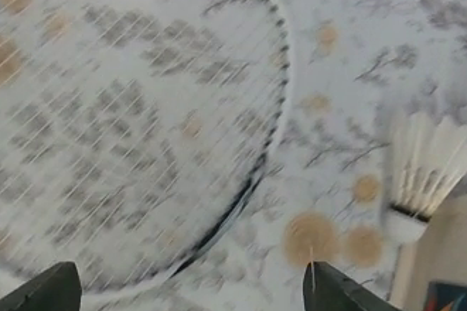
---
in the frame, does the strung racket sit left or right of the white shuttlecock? left
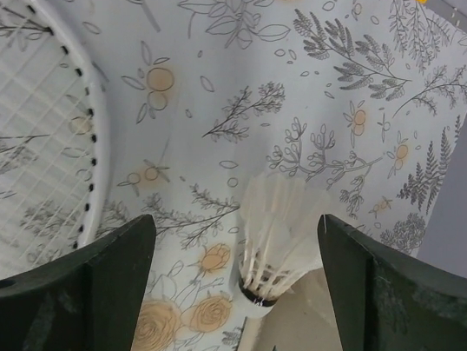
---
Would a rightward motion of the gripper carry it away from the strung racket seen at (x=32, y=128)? yes
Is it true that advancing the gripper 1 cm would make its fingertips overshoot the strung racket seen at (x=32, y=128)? no
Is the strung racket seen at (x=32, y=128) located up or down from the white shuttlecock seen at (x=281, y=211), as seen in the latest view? up
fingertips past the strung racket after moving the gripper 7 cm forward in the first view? no
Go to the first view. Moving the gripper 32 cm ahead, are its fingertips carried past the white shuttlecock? yes
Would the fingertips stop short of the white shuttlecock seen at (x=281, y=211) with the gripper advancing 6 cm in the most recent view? no
